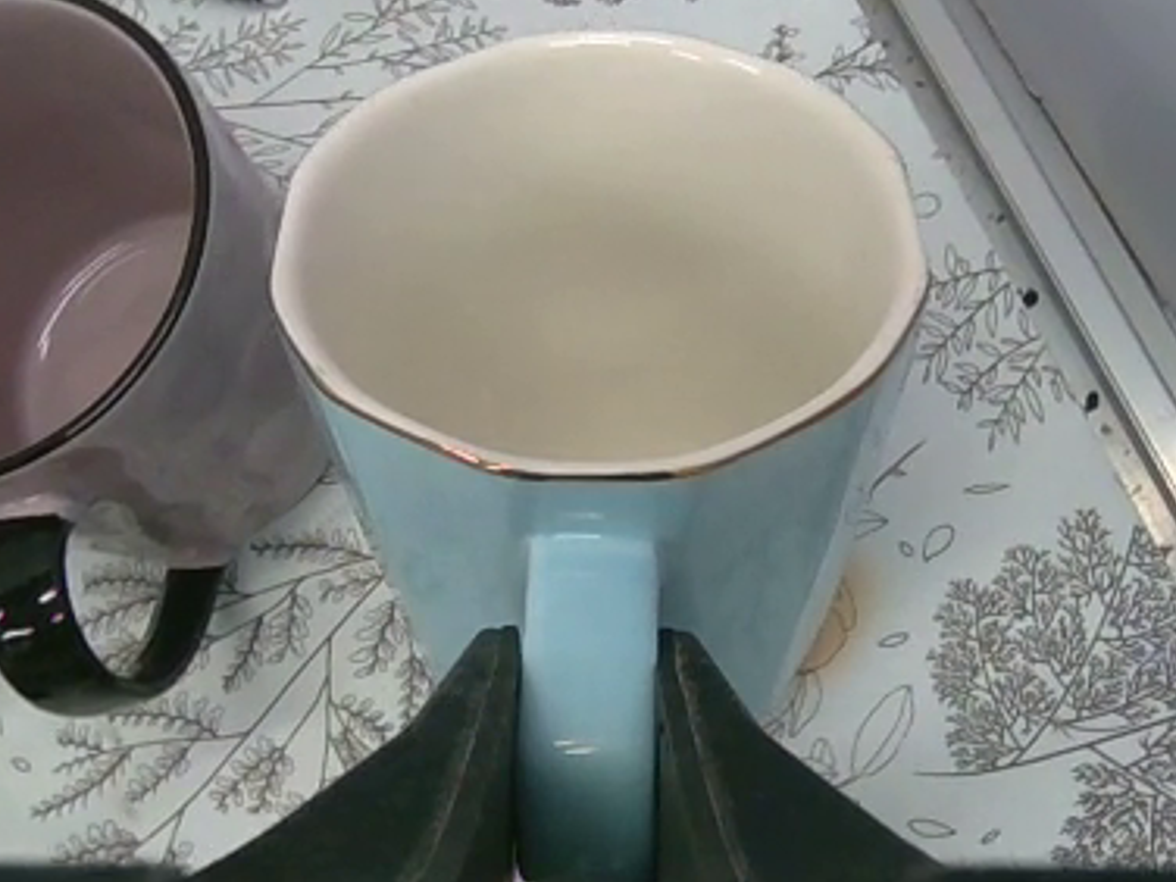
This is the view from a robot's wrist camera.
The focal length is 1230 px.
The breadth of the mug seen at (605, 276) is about 74mm.
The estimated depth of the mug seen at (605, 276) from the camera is 173mm.
